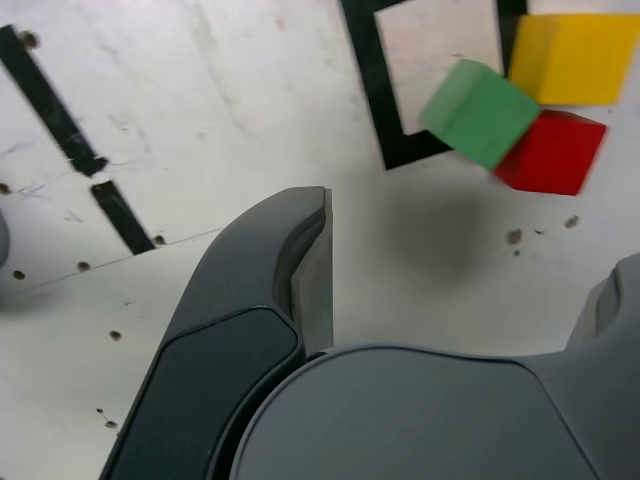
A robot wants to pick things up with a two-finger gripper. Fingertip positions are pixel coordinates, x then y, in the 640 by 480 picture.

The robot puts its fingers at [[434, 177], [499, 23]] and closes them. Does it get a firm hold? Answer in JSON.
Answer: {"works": true}

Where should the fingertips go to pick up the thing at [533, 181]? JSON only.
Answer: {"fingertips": [[468, 182], [534, 80]]}

